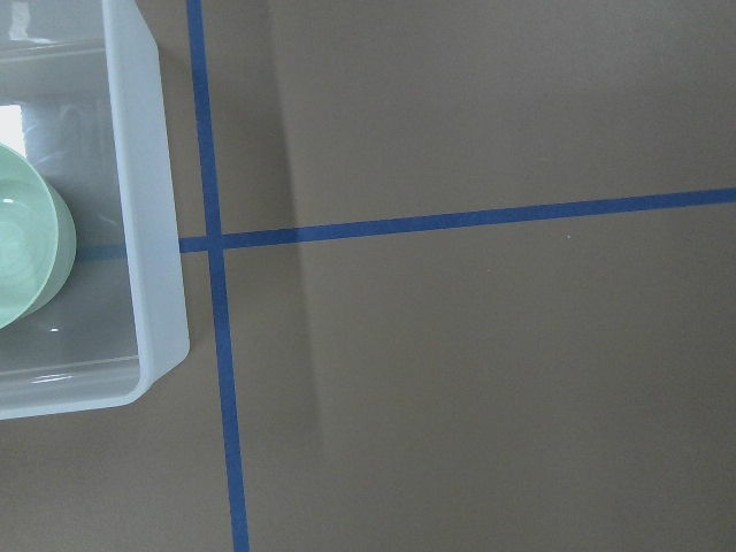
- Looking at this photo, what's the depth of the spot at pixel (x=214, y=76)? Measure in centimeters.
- 36.0 centimeters
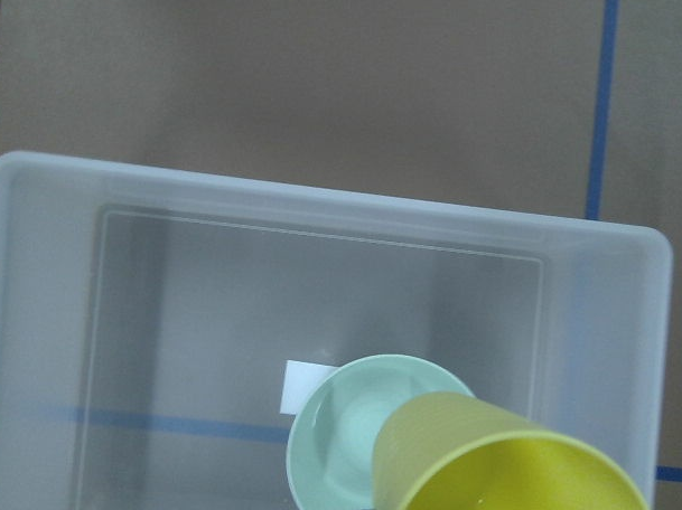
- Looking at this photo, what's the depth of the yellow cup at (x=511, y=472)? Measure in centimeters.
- 20.5 centimeters
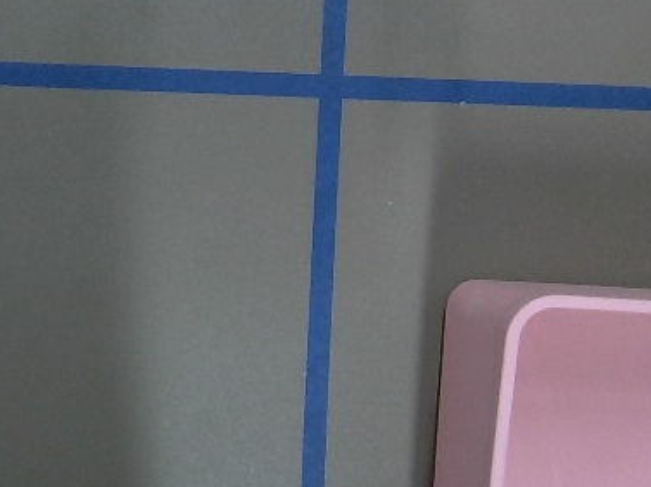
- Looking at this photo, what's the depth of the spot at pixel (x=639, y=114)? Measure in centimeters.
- 35.9 centimeters
